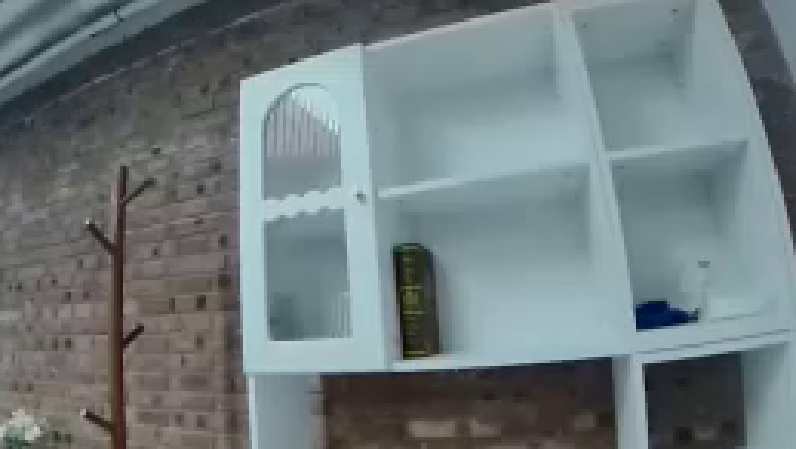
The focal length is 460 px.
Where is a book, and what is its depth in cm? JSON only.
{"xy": [410, 299], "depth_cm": 89.0}
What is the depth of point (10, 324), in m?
1.749
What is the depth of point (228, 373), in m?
1.278
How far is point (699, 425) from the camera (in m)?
0.811
